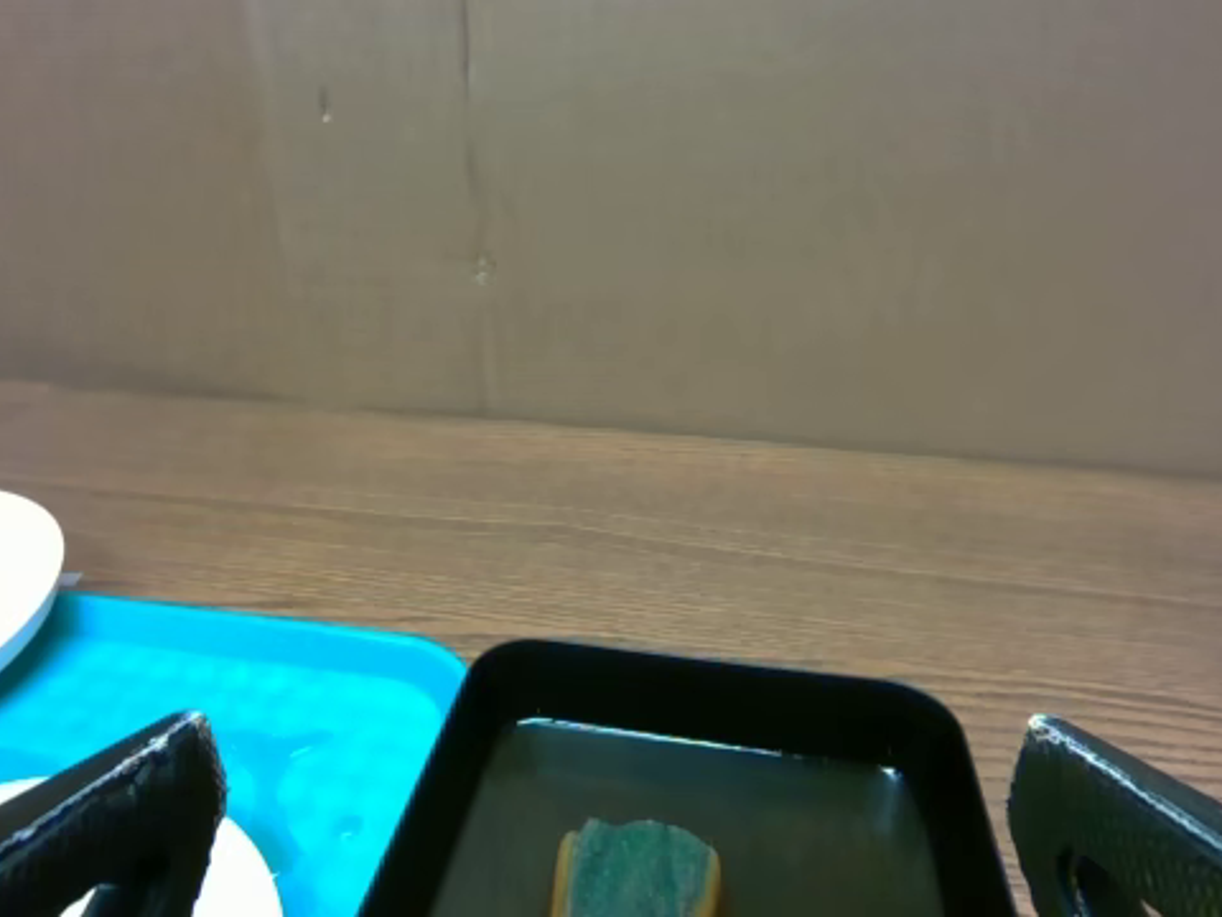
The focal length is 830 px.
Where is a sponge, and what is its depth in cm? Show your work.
Position in the image: (637, 869)
Edge pixels: (556, 868), (719, 868)
Size in the image = 719 - 556 = 163 px
True size ≈ 5.1 cm
Depth = focal length * true size / size in the image = 830 * 5.1 / 163 = 26.0 cm
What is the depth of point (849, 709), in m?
0.33
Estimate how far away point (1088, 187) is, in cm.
52.6
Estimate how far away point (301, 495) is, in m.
0.54
